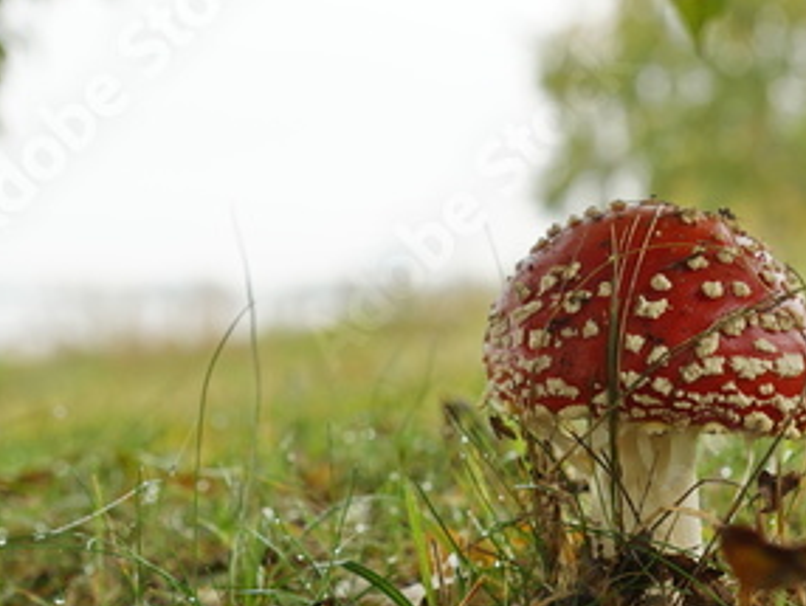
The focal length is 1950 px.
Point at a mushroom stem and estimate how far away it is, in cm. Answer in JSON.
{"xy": [649, 483], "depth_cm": 57.6}
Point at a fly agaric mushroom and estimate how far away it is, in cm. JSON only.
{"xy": [655, 353], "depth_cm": 54.8}
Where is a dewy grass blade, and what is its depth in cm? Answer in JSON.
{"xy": [390, 593], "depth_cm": 54.2}
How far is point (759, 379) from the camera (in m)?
0.557
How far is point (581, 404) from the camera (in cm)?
55.4
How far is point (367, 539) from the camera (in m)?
0.664
